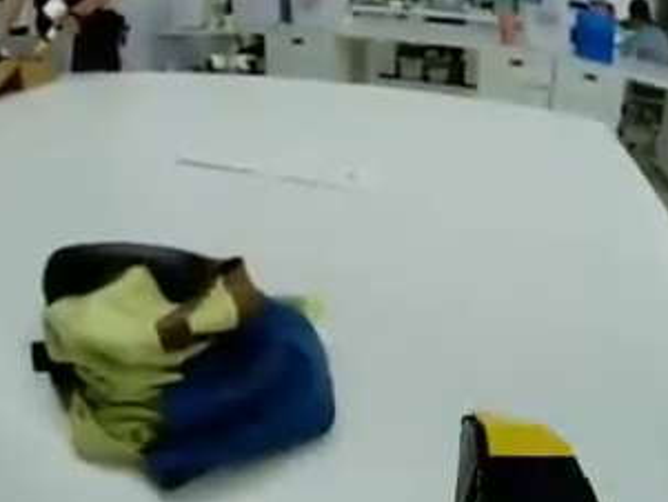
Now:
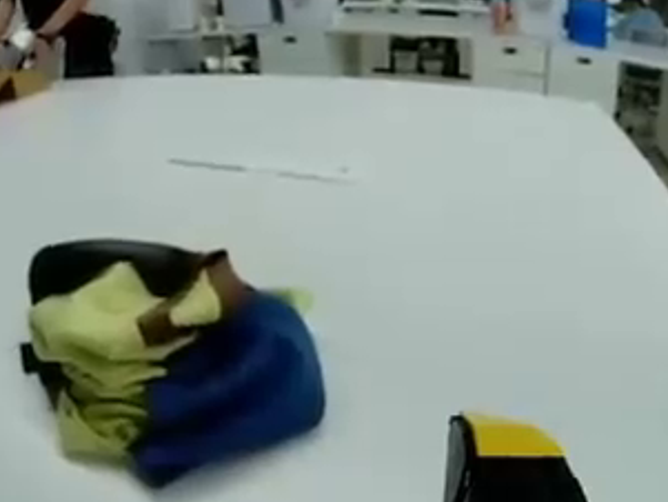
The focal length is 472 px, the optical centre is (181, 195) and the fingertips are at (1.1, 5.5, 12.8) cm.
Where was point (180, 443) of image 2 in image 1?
[194, 447]
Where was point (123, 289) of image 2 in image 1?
[139, 293]
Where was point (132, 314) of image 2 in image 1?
[148, 319]
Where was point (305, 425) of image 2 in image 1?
[315, 432]
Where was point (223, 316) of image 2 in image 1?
[239, 324]
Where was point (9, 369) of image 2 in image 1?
[20, 369]
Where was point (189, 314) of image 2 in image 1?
[206, 321]
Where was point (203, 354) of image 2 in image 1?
[216, 360]
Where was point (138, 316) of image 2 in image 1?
[156, 321]
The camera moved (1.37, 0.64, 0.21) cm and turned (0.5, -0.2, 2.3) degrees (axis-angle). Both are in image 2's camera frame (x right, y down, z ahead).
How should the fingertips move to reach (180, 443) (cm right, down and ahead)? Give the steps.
In image 1: (194, 447)
Lens distortion: too large to triangulate
Depth ≈ 22.7 cm
Right of the camera ≈ 0.0 cm
Down from the camera ≈ 13.2 cm
From the fingertips = (right, down, depth) - fingertips = (0.0, 13.2, 22.7) - (1.1, 5.5, 12.8) = (-1.1, 7.7, 9.9) cm
Between the fingers? no
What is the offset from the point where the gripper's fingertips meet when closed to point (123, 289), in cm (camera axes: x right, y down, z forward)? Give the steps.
In image 1: (139, 293)
Lens distortion: small
Corrected for the turn = (139, 293) rotated by (-0.5, 0.2, -2.3) degrees = (145, 299)
Parallax in x = 145 - 123 = 22 px
Pixels from centre = 145 - 181 = -36 px
Depth = (focal length · move right - pixels from centre · move ahead) / parallax = (472 · 1.37 - (-36) · 0.21) / 22 = (646.64 - (-7.56)) / 22 = 654.2 / 22 = 29.7 cm
Right of the camera ≈ -3.7 cm
Down from the camera ≈ 6.1 cm
From the fingertips = (right, down, depth) - fingertips = (-3.7, 6.1, 29.7) - (1.1, 5.5, 12.8) = (-4.8, 0.6, 16.9) cm
Between the fingers? no
